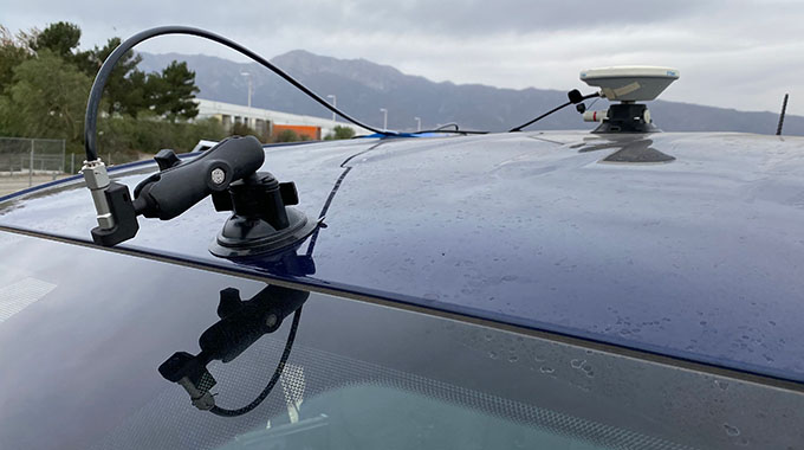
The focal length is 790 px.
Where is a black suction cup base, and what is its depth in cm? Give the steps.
Position in the image: (260, 236)
Edges: (209, 245), (317, 225)
Apparent size = sqrt((317 - 209)^2 + (245 - 225)^2) = 110 px
Physical size: about 9.0 cm
Depth = focal length * physical size / apparent size = 790 * 9.0 / 110 = 64.6 cm
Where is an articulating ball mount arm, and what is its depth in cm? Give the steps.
Position in the image: (168, 186)
Edges: (92, 229), (260, 150)
Apparent size = sqrt((260 - 92)^2 + (229 - 150)^2) = 186 px
Physical size: about 13.9 cm
Depth = focal length * physical size / apparent size = 790 * 13.9 / 186 = 59.0 cm
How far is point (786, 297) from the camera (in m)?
0.522
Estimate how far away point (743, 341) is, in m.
0.493
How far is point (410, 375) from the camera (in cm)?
55.6
